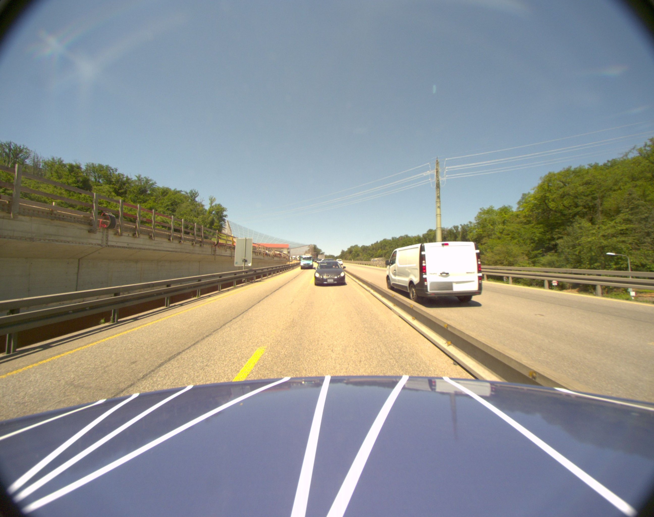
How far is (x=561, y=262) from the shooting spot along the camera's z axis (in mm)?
41885

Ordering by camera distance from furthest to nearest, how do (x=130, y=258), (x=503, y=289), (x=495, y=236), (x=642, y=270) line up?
(x=495, y=236)
(x=642, y=270)
(x=130, y=258)
(x=503, y=289)

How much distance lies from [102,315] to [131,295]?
1.17m

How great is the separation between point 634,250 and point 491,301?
5271 centimetres

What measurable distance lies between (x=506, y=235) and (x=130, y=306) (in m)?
81.3

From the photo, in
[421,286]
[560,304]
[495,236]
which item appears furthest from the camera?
[495,236]

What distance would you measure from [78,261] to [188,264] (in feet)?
27.4

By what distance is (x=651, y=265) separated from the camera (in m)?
34.2

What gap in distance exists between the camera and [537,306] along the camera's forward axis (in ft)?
23.8

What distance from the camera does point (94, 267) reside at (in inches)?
426

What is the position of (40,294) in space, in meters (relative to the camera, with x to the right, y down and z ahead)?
(-10.97, 1.26, 8.77)

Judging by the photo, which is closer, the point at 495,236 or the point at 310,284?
the point at 310,284

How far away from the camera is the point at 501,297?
16.9 ft

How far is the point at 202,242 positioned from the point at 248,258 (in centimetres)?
481

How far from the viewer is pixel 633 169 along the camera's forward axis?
4384 cm

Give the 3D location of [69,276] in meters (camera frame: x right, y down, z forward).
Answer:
(-10.96, 0.67, 9.71)

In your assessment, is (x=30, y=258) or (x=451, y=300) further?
(x=30, y=258)

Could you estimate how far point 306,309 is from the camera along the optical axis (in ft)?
25.0

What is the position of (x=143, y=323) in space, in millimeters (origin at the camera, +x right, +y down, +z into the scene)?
(-5252, 1774, 6536)

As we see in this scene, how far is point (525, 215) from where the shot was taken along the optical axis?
64.1 m

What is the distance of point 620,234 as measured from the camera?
36932mm

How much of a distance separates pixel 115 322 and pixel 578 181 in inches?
3064

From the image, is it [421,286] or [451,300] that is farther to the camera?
[421,286]
